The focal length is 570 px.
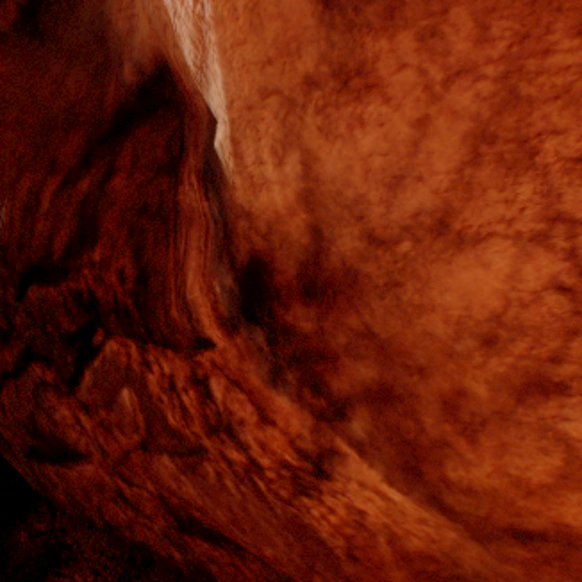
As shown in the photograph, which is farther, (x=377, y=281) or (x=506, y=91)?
(x=377, y=281)

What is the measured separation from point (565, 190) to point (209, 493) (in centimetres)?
420

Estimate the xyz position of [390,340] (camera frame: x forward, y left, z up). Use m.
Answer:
(3.88, -0.60, -0.30)

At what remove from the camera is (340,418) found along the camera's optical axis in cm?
438

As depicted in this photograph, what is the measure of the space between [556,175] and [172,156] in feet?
11.0

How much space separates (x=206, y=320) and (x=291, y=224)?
4.33 ft

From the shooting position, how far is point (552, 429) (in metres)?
3.72

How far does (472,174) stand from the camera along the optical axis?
326 centimetres

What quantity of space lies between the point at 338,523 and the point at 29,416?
174 inches

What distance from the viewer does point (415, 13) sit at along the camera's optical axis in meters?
3.11

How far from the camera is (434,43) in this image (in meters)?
3.11

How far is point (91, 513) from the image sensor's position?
809 cm

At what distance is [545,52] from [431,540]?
352 cm

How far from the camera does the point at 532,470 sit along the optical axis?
392 centimetres

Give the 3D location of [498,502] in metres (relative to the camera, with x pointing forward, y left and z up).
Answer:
(4.12, -1.28, -1.34)

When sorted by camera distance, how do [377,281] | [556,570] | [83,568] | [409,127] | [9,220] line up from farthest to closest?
[83,568] > [9,220] > [556,570] > [377,281] > [409,127]

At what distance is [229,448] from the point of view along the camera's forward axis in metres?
5.19

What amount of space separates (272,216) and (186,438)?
2.59 meters

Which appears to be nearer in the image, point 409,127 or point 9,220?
point 409,127

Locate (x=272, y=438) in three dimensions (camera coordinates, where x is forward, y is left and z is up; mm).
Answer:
(4781, 190, -1171)

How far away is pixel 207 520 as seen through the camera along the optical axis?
6478 millimetres

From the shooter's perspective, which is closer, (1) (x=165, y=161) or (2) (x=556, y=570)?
(2) (x=556, y=570)

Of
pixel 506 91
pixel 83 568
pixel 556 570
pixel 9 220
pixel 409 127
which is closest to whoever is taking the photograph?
pixel 506 91
